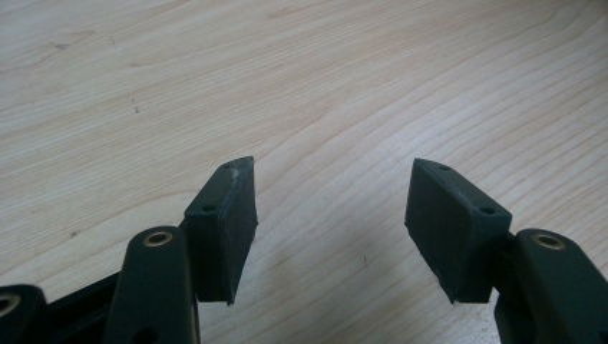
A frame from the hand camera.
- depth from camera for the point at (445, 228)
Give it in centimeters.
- The depth is 8.1 cm.
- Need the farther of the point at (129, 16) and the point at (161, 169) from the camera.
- The point at (129, 16) is farther.
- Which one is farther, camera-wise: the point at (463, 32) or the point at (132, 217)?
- The point at (463, 32) lies farther out.
